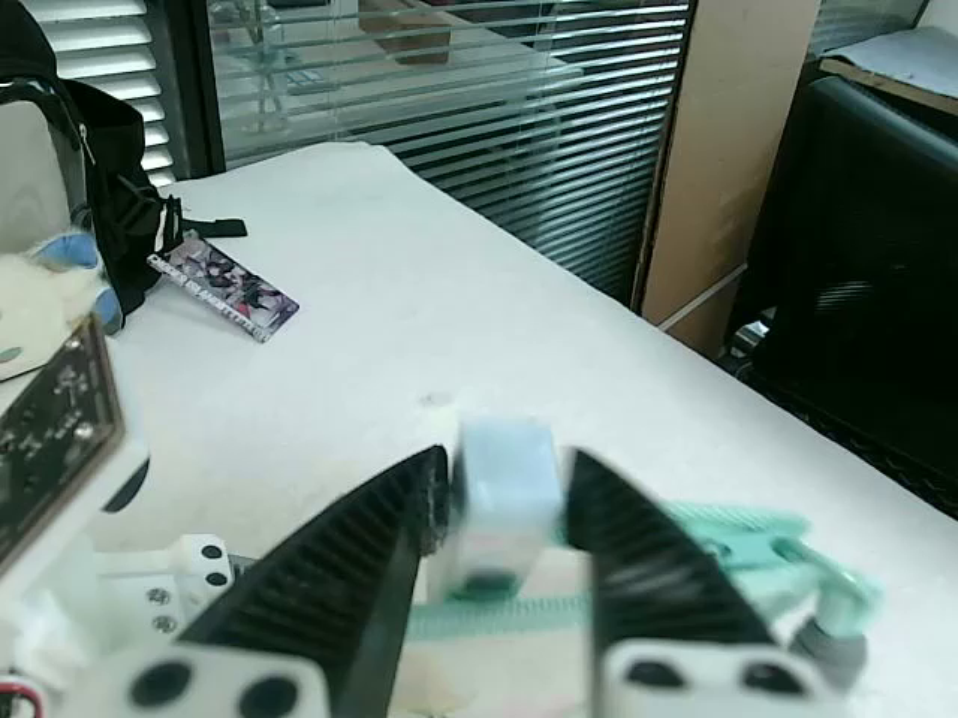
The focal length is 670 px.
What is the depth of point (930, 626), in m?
0.37
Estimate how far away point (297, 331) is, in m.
0.49
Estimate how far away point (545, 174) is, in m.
1.00
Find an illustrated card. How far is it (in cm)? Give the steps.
Position in the image: (226, 283)
Endpoints: (174, 249), (282, 324)
Size in the image = √((282 - 174)² + (324 - 249)²) = 131 px
Real size ≈ 9.4 cm
Depth = focal length × real size / size in the image = 670 × 9.4 / 131 = 48.1 cm
